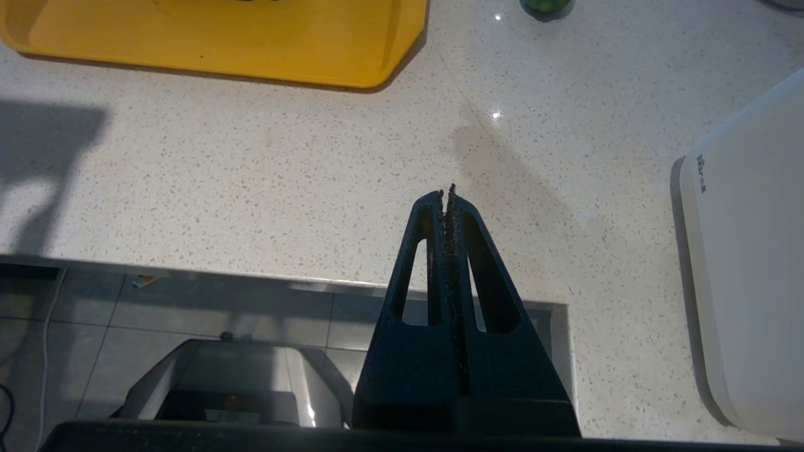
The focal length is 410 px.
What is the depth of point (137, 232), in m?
0.33
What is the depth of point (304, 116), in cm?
37.7
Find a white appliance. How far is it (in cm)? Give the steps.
Pixel: (741, 182)
Opposite edges: (741, 110), (741, 427)
Size in pixels = 427 - 110 = 317 px
Real size ≈ 22.4 cm
Distance = focal length · real size / size in pixels = 410 · 22.4 / 317 = 29.0 cm
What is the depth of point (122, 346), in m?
1.07
